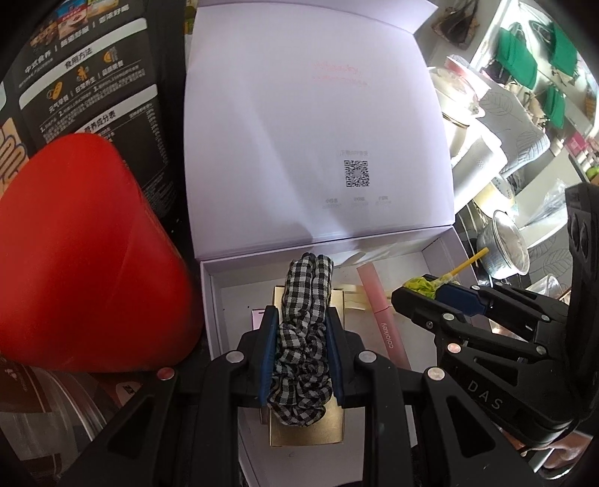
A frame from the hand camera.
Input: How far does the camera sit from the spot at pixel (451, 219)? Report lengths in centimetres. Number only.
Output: 18.2
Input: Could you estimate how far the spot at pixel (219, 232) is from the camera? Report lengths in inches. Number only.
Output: 5.3
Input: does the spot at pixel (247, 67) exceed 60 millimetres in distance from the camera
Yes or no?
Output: Yes
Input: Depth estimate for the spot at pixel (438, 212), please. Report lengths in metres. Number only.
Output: 0.176
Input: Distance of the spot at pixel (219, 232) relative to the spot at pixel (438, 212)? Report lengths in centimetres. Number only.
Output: 17.9
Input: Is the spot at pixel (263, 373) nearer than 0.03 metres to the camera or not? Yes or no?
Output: No
